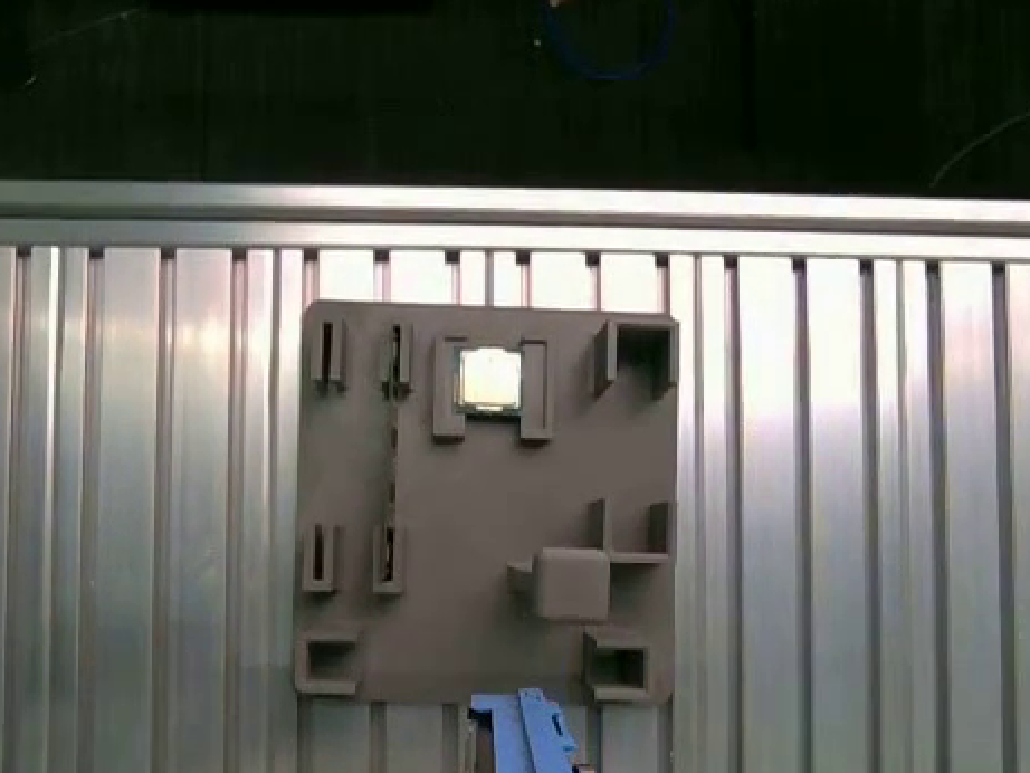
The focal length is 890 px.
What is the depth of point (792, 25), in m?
1.36
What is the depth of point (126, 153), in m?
1.30
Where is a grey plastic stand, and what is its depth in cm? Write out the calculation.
Pixel: (485, 526)
Opposite edges: (300, 499), (673, 510)
Size in pixels = √((673 - 300)² + (510 - 499)²) = 373 px
Physical size ≈ 19.9 cm
Distance from the camera = focal length × physical size / size in pixels = 890 × 19.9 / 373 = 47.5 cm
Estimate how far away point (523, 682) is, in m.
0.48
